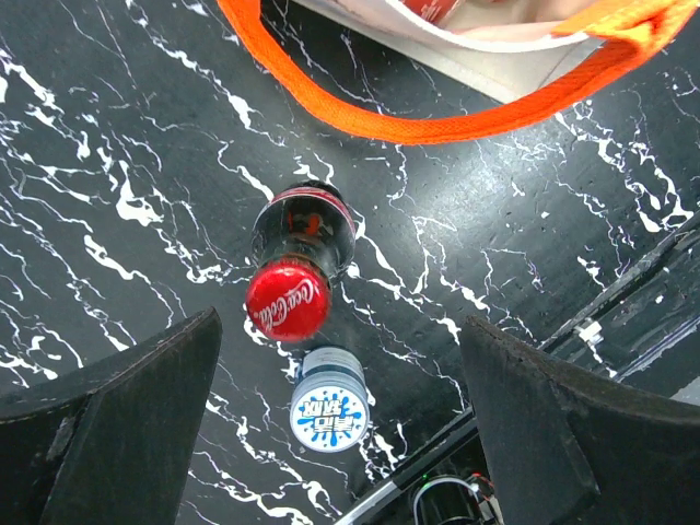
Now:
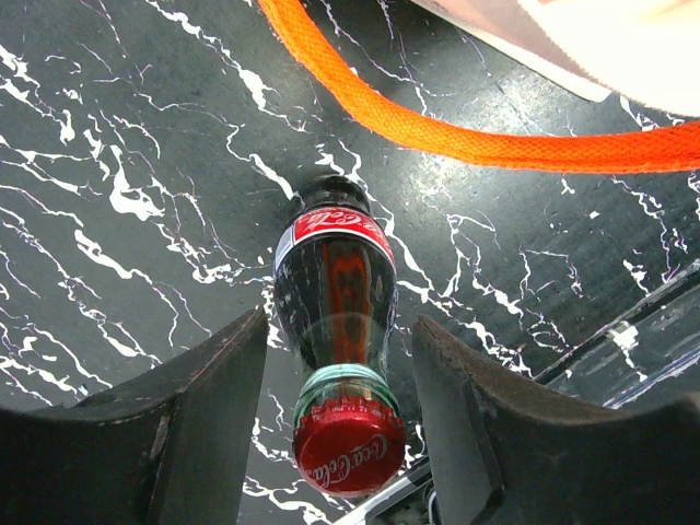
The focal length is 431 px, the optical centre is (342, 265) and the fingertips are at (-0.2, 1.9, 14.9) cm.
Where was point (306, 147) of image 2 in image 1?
[286, 159]
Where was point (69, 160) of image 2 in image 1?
[84, 174]
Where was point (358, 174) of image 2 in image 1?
[331, 182]
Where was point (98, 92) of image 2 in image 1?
[112, 116]
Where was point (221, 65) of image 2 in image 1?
[213, 92]
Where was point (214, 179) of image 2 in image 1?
[207, 189]
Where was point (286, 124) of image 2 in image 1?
[268, 139]
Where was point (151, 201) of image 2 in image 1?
[152, 209]
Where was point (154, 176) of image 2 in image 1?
[155, 187]
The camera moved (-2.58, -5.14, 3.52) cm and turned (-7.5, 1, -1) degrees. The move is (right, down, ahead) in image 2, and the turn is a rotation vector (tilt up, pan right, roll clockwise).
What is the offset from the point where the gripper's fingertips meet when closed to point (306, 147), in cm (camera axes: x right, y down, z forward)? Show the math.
Same point in image 1: (286, 159)
Lens distortion: small
With the camera's turn undone = (286, 159) rotated by (7.5, -1, 1) degrees = (278, 95)
Disparity in y = 95 - 147 = -52 px
Pixels from centre = 95 - 265 = -170 px
Depth = (focal length · move down - pixels from centre · move ahead) / disparity = (431 · (-5.14) - (-170) · 3.52) / (-52) = (-2215.34 - (-598.4)) / (-52) = -1616.94 / (-52) = 31.1 cm
Right of the camera = (x - centre x) · depth / focal length = (306 - 342) · 31.1 / 431 = -2.6 cm
Down from the camera = (y - centre y) · depth / focal length = (147 - 265) · 31.1 / 431 = -8.5 cm
Offset = (right, down, depth) - fingertips = (-2.6, -8.5, 31.1) - (-0.2, 1.9, 14.9) = (-2.4, -10.4, 16.2) cm
Between the fingers? no
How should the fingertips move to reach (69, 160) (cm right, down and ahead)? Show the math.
Same point in image 1: (84, 174)
Lens distortion: small
With the camera's turn undone = (84, 174) rotated by (7.5, -1, 1) degrees = (66, 107)
Disparity in y = 107 - 160 = -53 px
Pixels from centre = 107 - 265 = -158 px
Depth = (focal length · move down - pixels from centre · move ahead) / disparity = (431 · (-5.14) - (-158) · 3.52) / (-53) = (-2215.34 - (-556.16)) / (-53) = -1659.18 / (-53) = 31.3 cm
Right of the camera ≈ -20.1 cm
Down from the camera ≈ -7.8 cm
Offset = (right, down, depth) - fingertips = (-20.1, -7.8, 31.3) - (-0.2, 1.9, 14.9) = (-19.9, -9.7, 16.4) cm
Between the fingers? no
